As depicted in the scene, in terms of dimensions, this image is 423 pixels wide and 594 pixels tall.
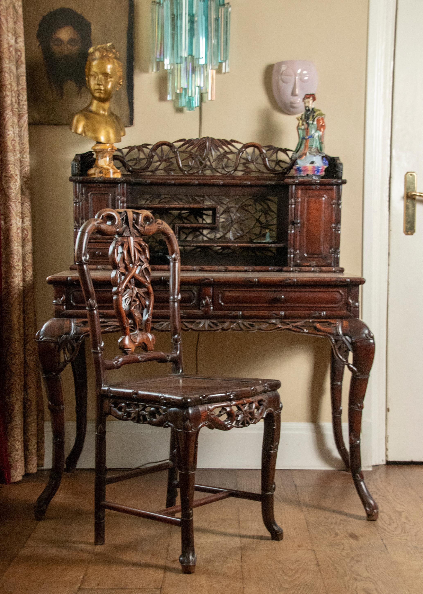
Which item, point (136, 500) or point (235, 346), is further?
point (235, 346)

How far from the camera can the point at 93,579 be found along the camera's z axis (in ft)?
5.36

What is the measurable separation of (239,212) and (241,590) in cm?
149

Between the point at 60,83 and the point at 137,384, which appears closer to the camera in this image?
the point at 137,384

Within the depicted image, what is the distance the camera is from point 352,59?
99.7 inches

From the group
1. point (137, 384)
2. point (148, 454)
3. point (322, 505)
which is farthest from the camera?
point (148, 454)

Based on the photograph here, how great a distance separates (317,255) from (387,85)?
849mm

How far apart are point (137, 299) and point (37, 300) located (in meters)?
0.89

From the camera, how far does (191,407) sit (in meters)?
1.59

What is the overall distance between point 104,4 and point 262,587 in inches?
90.8

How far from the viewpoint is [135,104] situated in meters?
2.55

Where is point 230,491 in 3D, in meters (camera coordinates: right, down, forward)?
(0.06, 0.62, 1.87)

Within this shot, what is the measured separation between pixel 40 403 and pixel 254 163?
139 centimetres

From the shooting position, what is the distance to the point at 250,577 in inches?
64.9

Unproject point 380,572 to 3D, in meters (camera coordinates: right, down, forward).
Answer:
(0.49, 0.79, 1.68)

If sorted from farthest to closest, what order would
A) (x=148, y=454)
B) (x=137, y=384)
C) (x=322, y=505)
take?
1. (x=148, y=454)
2. (x=322, y=505)
3. (x=137, y=384)

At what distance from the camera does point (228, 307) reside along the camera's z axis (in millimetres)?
2072

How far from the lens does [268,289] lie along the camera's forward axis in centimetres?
207

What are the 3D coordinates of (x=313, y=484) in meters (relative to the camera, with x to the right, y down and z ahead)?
(0.42, 0.77, 2.40)

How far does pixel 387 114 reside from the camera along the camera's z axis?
8.44ft

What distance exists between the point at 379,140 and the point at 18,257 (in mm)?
1610

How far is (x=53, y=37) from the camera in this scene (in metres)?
2.50
